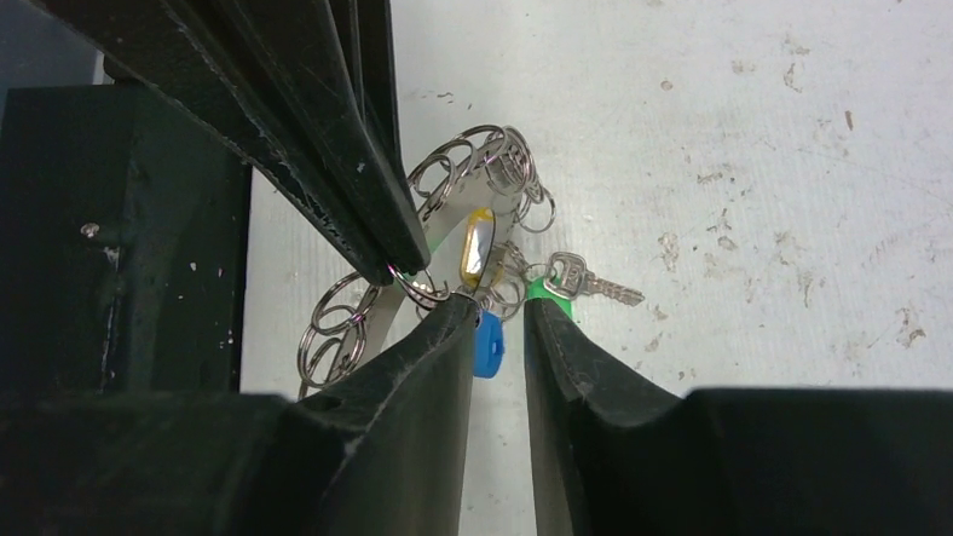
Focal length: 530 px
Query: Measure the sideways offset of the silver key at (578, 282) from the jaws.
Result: Right: 40 millimeters
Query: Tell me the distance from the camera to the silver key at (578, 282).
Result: Approximately 277 millimeters
